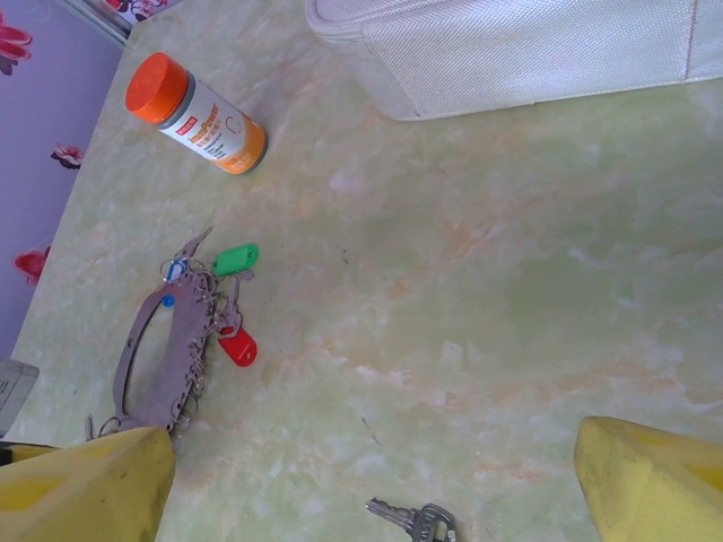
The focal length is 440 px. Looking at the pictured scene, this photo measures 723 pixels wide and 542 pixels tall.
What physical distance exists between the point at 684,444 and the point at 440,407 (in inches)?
7.16

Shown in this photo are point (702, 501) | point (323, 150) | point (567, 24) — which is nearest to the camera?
point (702, 501)

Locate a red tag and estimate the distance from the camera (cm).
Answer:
(240, 347), 34.7 cm

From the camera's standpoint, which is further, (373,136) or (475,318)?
(373,136)

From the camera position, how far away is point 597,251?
0.232 m

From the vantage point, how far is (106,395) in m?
0.425

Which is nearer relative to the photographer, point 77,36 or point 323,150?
point 323,150

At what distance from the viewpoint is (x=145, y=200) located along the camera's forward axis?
0.495 m

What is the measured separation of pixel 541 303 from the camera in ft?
0.784

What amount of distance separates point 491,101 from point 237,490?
315 millimetres

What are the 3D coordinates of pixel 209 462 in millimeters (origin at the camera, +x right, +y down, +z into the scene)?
(-117, 144, 330)

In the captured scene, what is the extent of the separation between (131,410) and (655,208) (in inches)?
17.02

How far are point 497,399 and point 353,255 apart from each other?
0.455ft

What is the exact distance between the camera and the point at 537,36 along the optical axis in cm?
22.0

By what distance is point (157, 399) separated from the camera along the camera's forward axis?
1.252ft

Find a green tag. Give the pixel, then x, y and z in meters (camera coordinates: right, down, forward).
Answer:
[235,261], at (-0.110, -0.009, 0.374)

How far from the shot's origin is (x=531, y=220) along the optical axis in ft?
0.836

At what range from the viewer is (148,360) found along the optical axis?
40.7 centimetres

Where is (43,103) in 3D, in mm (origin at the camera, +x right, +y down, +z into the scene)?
(-485, -255, 657)
